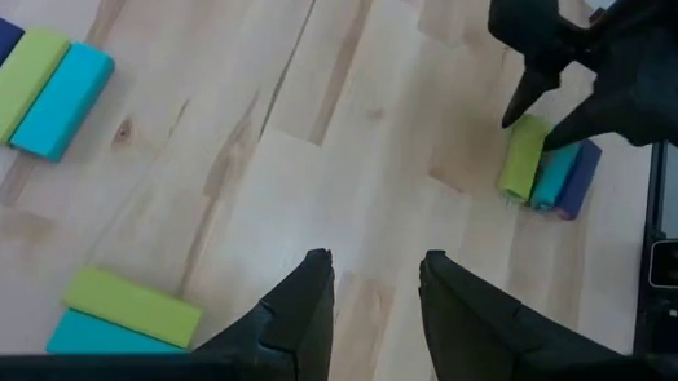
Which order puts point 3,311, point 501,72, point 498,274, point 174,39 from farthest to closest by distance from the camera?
point 501,72, point 498,274, point 174,39, point 3,311

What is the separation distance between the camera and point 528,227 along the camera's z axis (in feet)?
1.16

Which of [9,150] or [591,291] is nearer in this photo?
[9,150]

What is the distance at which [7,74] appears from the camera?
0.25m

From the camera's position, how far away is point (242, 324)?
0.218ft

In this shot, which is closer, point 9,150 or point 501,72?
point 9,150

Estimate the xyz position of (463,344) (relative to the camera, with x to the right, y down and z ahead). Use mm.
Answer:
(23, 28, 76)

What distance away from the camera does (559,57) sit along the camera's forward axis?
0.937 feet

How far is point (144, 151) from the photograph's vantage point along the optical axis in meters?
0.28

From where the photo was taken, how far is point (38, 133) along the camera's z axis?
0.810 feet

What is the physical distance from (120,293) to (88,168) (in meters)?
0.08

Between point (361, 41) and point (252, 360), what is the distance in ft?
1.10

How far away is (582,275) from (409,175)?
18.1 centimetres

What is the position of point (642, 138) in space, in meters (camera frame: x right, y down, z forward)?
(0.185, -0.032, 0.254)

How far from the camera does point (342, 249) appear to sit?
0.992 feet

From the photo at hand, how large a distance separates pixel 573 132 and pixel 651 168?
0.500ft

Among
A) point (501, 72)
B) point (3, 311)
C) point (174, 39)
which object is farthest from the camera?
point (501, 72)

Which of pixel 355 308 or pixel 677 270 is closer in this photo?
pixel 355 308

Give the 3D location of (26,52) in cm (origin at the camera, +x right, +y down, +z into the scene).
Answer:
(-19.1, -8.5, 25.4)

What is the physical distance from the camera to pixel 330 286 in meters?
0.09

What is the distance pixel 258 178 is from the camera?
0.968ft

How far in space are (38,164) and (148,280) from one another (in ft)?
0.32

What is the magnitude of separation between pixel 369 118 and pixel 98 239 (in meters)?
0.21
